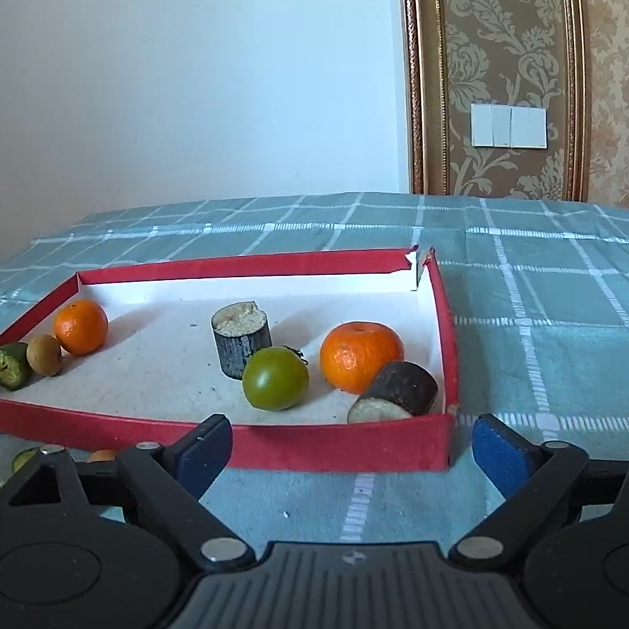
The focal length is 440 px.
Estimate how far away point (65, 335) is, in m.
0.267
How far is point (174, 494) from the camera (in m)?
0.070
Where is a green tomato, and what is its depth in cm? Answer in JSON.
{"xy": [276, 378], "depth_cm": 21.6}
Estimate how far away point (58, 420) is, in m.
0.182
